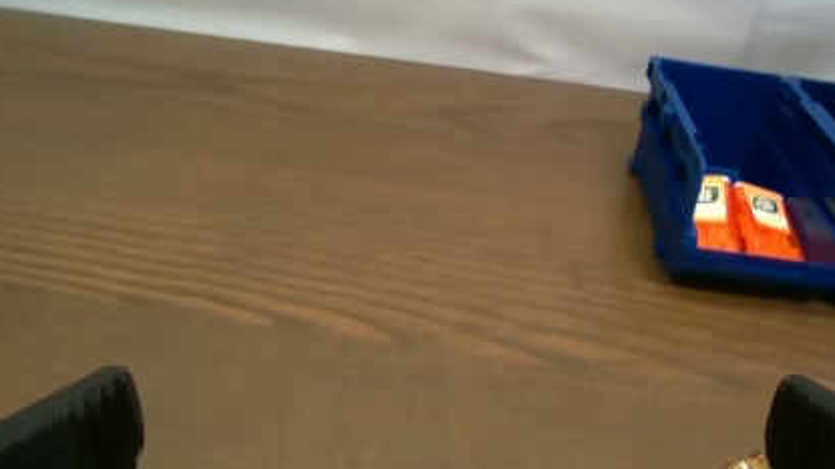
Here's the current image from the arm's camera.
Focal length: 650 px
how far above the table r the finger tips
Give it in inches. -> 6.6
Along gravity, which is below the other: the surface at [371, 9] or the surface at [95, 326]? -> surface at [95, 326]
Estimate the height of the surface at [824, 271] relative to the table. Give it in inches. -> 1.2
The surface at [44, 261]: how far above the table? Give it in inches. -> 0.0
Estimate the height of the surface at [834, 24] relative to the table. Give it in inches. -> 3.6
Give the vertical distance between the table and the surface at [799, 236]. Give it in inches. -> 1.0
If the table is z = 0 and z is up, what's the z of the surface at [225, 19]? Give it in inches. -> 0.6
